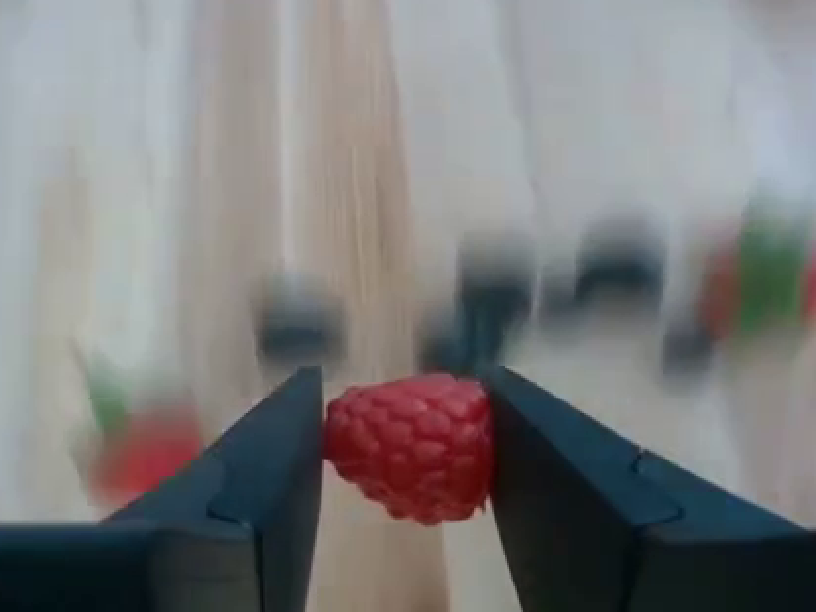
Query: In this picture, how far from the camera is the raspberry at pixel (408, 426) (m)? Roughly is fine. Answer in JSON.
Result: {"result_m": 0.09}
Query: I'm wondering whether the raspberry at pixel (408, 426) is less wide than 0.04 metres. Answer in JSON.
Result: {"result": true}
